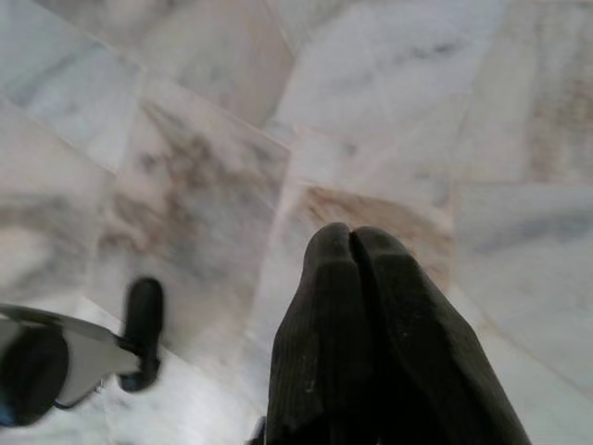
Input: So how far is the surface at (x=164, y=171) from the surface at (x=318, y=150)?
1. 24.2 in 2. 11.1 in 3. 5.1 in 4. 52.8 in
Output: 2.
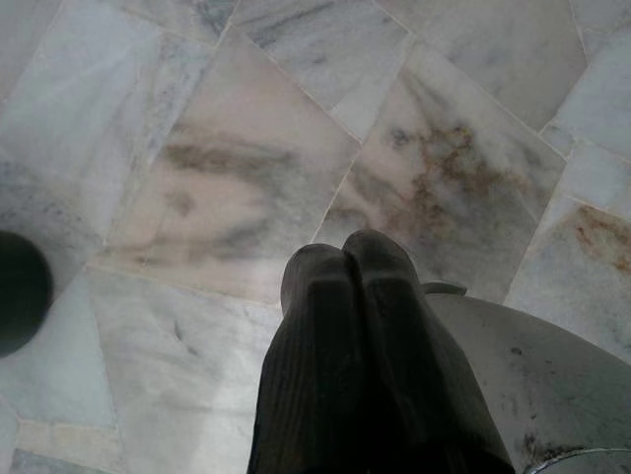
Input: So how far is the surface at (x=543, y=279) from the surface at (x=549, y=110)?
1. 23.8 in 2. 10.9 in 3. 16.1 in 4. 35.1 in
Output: 2.
